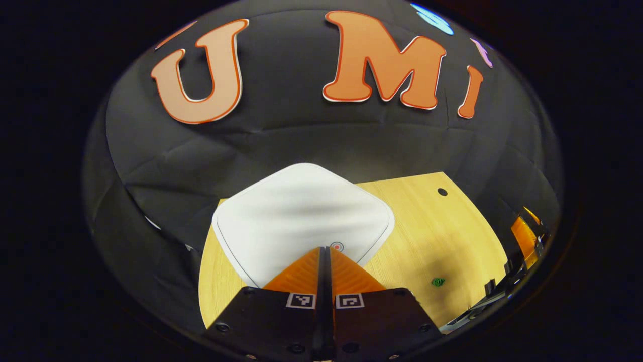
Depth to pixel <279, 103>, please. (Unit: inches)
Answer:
12.6
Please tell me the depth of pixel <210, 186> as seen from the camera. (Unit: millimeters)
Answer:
504
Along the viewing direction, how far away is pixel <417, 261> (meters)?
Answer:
0.391
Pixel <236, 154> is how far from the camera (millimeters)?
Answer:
424
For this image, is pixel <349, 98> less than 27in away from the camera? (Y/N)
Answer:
Y.
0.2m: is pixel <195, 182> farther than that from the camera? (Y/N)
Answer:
Y.
